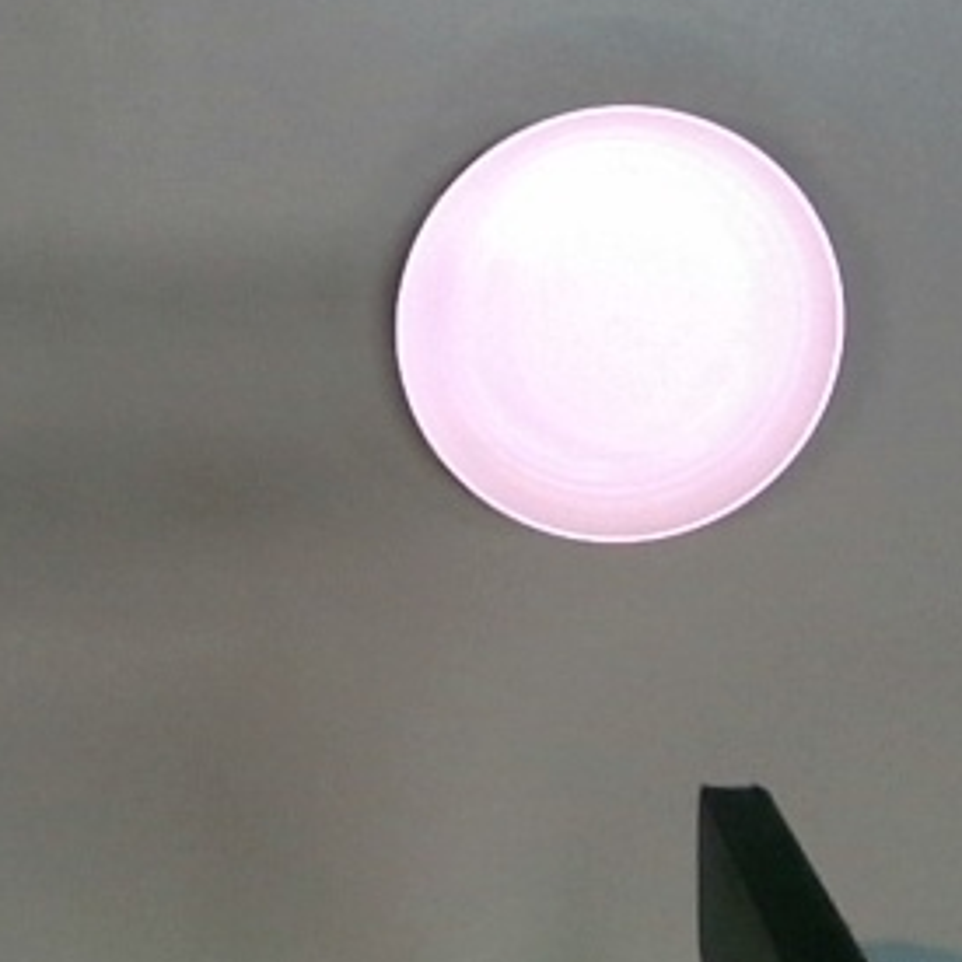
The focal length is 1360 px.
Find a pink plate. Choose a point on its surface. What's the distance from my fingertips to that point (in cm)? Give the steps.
Where the fingertips would meet: at (300, 813), depth ≈ 16.4 cm
Pink plate: at (617, 299), depth ≈ 61.7 cm
Forward = object depth − fingertip depth = 61.7 − 16.4 = 45.3 cm
Right of the fingertips ≈ 11.4 cm
Down from the fingertips ≈ -6.9 cm
Total distance = √(forward² + right² + down²) = √(45.3² + 11.4² + (-6.9)²) = 47.2 cm
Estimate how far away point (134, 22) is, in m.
0.609
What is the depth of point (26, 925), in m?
0.697
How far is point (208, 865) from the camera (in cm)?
68.6
